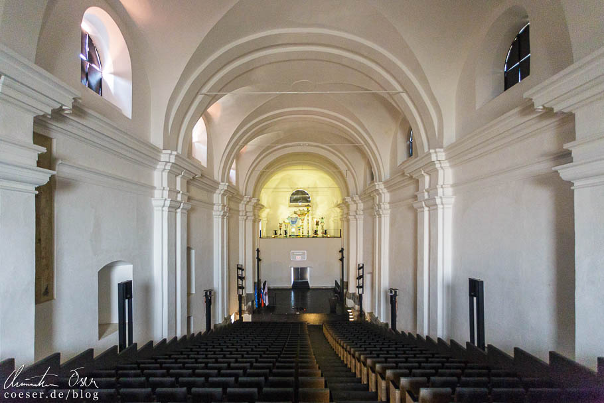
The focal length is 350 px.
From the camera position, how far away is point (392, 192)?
12.7 m

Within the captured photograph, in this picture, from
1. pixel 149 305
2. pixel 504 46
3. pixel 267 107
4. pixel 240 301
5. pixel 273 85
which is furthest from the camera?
pixel 240 301

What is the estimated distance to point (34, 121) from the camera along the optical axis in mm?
4109

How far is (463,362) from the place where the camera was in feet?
15.4

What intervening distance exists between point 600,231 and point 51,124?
20.4 feet

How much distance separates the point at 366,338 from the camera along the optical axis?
780 cm

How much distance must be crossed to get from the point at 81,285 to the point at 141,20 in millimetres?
4757

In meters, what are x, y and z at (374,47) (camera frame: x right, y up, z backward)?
(1.61, 3.42, -7.82)

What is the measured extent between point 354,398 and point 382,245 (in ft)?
32.4

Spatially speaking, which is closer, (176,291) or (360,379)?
(360,379)

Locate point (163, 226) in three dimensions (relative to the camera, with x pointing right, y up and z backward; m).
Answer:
(-3.03, -0.54, -7.71)

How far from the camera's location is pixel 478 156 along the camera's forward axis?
21.4 feet

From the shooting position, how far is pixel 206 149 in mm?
11961

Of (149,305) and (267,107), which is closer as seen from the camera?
(149,305)

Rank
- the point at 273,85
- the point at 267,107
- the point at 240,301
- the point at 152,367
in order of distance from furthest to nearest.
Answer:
the point at 240,301
the point at 267,107
the point at 273,85
the point at 152,367

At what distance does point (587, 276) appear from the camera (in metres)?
3.63

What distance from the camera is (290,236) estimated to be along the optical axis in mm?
27484

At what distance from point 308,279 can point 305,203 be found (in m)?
5.98

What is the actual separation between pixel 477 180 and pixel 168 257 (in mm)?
6541

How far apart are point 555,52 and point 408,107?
434 centimetres

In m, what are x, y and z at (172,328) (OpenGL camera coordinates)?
(-2.96, -2.92, -8.08)

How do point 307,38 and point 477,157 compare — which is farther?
point 307,38

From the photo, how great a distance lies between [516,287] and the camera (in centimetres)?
537
